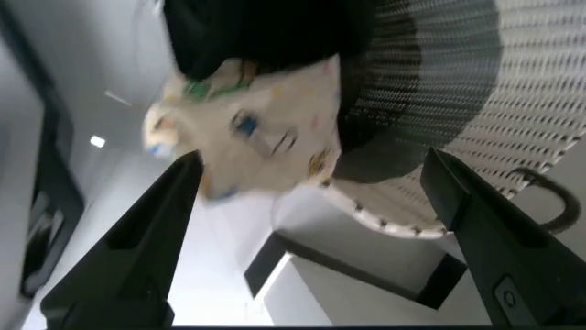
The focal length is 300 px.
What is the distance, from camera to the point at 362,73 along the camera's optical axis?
0.688m

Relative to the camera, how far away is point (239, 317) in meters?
0.850

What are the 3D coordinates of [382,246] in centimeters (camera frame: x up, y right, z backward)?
(-28.8, 32.5, -102.7)

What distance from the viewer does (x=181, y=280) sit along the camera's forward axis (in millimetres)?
736

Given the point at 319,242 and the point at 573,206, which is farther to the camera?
the point at 319,242

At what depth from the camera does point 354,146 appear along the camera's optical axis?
0.591m

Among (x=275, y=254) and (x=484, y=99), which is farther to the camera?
(x=275, y=254)

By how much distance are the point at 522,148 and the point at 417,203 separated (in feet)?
0.605

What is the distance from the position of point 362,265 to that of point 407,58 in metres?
0.695

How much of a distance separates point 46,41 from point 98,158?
0.697ft

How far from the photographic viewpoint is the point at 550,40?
42.9cm

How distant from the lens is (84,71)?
0.518 meters

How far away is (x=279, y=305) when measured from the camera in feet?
2.174

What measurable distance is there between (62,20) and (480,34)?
2.295ft

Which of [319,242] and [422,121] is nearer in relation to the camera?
[422,121]

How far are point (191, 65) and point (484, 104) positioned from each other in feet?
1.677

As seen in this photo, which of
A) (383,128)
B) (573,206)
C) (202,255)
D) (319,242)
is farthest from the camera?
(319,242)

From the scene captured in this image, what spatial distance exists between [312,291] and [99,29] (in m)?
0.643

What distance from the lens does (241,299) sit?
83.1 centimetres

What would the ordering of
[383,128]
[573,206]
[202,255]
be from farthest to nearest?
[202,255]
[383,128]
[573,206]

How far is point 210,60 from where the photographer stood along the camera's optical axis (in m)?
0.177

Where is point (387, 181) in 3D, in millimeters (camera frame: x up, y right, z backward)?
(-27, 142, -426)

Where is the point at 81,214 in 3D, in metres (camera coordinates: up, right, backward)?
(-0.104, -0.420, -0.590)
